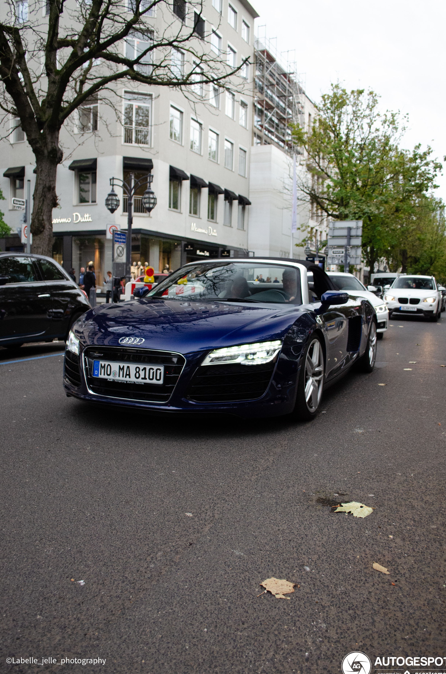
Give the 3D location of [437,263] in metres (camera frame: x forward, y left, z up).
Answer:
(73.96, -26.71, 9.17)

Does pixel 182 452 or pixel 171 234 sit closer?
pixel 182 452

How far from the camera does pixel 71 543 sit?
2612 mm

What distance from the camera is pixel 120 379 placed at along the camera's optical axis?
430cm

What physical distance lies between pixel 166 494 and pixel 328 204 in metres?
36.7

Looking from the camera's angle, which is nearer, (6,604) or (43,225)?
(6,604)

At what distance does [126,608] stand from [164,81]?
1481cm

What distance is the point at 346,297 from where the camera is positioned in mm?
5445

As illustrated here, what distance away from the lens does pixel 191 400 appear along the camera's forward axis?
4.18 meters

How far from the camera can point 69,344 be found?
480 centimetres

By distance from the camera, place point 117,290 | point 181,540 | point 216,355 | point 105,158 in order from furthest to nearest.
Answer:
point 105,158, point 117,290, point 216,355, point 181,540

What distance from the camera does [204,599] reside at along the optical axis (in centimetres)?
218

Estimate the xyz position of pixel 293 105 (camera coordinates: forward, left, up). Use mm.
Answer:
(52036, -6169, 20309)

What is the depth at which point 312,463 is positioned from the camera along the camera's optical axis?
3.83 metres

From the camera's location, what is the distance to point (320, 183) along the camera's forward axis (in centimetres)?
3960

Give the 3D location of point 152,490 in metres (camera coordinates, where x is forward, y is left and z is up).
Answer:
(3.27, 0.39, -0.85)

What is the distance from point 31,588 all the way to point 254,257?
4033 millimetres

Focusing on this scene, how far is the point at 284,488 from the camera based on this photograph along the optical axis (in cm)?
336

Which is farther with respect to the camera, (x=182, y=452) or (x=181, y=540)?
(x=182, y=452)

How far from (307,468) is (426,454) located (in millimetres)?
999

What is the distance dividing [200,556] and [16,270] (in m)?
7.15

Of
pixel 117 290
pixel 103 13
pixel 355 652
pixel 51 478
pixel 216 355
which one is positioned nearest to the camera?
pixel 355 652

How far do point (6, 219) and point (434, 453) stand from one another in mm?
34638
